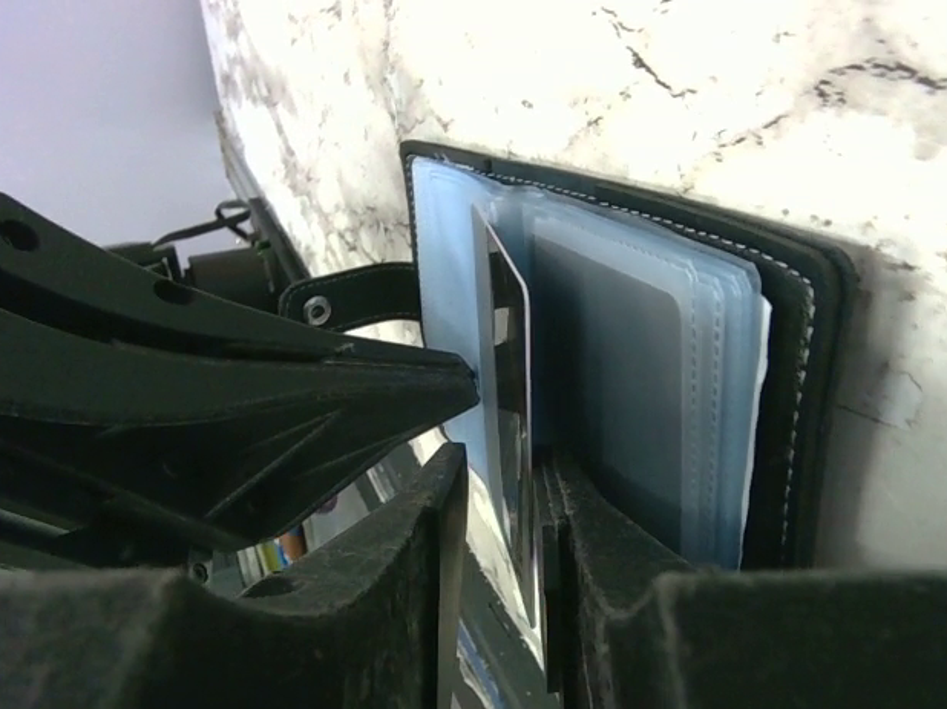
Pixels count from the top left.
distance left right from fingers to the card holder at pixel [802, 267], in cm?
4.0 cm right

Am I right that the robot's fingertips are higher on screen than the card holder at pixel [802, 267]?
no

